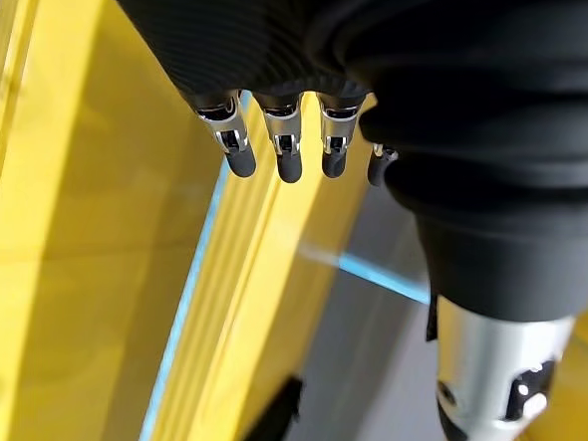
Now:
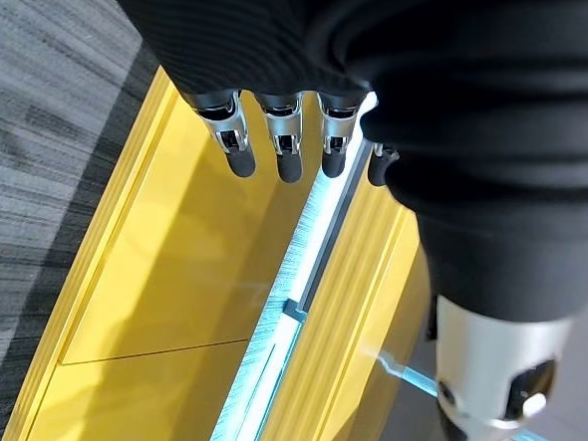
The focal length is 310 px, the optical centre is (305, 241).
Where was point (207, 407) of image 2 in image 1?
[158, 312]
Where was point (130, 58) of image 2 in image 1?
out of view
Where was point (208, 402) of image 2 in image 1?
[159, 307]
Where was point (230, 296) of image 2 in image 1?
[166, 199]
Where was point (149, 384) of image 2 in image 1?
[87, 288]
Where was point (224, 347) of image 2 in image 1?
[168, 254]
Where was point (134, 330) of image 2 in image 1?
[54, 229]
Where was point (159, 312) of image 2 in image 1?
[82, 211]
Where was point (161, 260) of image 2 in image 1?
[72, 150]
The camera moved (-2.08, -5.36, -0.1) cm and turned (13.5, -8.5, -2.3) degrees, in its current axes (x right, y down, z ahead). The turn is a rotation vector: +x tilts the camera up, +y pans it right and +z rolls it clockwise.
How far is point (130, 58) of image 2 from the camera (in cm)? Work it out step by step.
Match in image 1: out of view, so can't triangulate
Depth ≈ 57.5 cm
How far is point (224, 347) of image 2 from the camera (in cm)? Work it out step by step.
Match in image 1: (168, 254)
Lens distortion: small
Without the rotation = (168, 254) rotated by (-13.5, 8.5, 2.3) degrees = (214, 322)
Parallax in y = 322 − 347 = -25 px
Pixels from centre = 322 − 241 = 81 px
Depth = (focal length × move down − pixels from centre × move ahead) ÷ parallax = (310 × (-5.36) − 81 × (-0.1)) ÷ (-25) = (-1661.6 − (-8.1)) ÷ (-25) = -1653.5 ÷ (-25) = 66.1 cm
